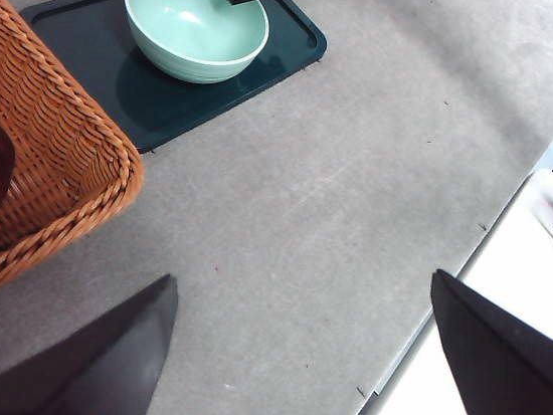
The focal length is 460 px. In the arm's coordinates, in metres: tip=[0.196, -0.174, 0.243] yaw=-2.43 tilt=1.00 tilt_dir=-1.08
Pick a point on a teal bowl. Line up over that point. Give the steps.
Teal bowl: pixel (201, 38)
Spot straight below the gripper: (201, 409)
Error right in the image ≈ -0.042 m
Error up in the image ≈ 0.320 m
Image right, in the arm's axes = (cos(yaw), sin(yaw)) = (cos(-2.43), sin(-2.43)) = (-0.757, -0.653)
Image up, in the arm's axes = (-sin(yaw), cos(yaw)) = (0.653, -0.757)
Move = error right × image right + error up × image up = -0.042 × (-0.757, -0.653) + 0.320 × (0.653, -0.757) = (0.241, -0.215) m
New position = tip + move = (0.196, -0.174) + (0.241, -0.215) = (0.437, -0.389) m
Distance to move = √(0.241² + (-0.215)²) = 0.323 m
Already lined up (within 0.02 m)? 0.323 ≥ 0.02, so no
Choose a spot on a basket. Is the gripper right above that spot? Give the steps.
Basket: pixel (78, 167)
Spot straight below the gripper: (201, 409)
Error right in the image ≈ -0.106 m
Error up in the image ≈ 0.142 m
Image right, in the arm's axes = (cos(yaw), sin(yaw)) = (cos(-2.43), sin(-2.43)) = (-0.757, -0.653)
Image up, in the arm's axes = (-sin(yaw), cos(yaw)) = (0.653, -0.757)
Move = error right × image right + error up × image up = -0.106 × (-0.757, -0.653) + 0.142 × (0.653, -0.757) = (0.173, -0.038) m
New position = tip + move = (0.196, -0.174) + (0.173, -0.038) = (0.369, -0.212) m
Distance to move = √(0.173² + (-0.038)²) = 0.177 m
Lined up (within 0.02 m)? 0.177 ≥ 0.02, so no
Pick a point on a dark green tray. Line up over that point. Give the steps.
Dark green tray: pixel (156, 107)
Spot straight below the gripper: (201, 409)
Error right in the image ≈ -0.069 m
Error up in the image ≈ 0.228 m
Image right, in the arm's axes = (cos(yaw), sin(yaw)) = (cos(-2.43), sin(-2.43)) = (-0.757, -0.653)
Image up, in the arm's axes = (-sin(yaw), cos(yaw)) = (0.653, -0.757)
Move = error right × image right + error up × image up = -0.069 × (-0.757, -0.653) + 0.228 × (0.653, -0.757) = (0.201, -0.128) m
New position = tip + move = (0.196, -0.174) + (0.201, -0.128) = (0.397, -0.302) m
Distance to move = √(0.201² + (-0.128)²) = 0.238 m
Already lined up (within 0.02 m)? 0.238 ≥ 0.02, so no
